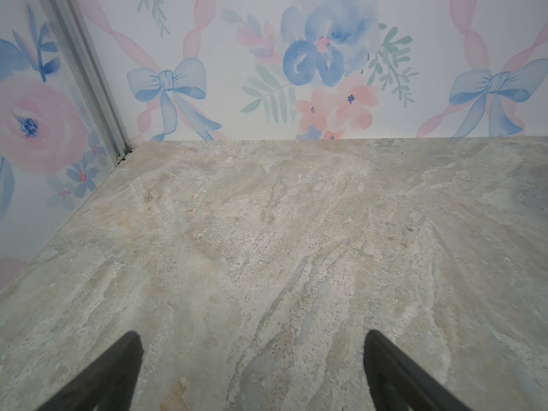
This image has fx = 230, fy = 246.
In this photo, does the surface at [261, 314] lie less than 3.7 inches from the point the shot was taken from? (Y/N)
N.

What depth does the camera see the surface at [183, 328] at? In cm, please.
18.4 centimeters.

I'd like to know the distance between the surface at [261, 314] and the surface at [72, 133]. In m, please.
0.396 meters.

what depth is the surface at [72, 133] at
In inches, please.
13.4 inches.

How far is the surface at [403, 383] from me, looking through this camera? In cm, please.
7.3 centimeters.

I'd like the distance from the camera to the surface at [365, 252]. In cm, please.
24.9 centimeters.

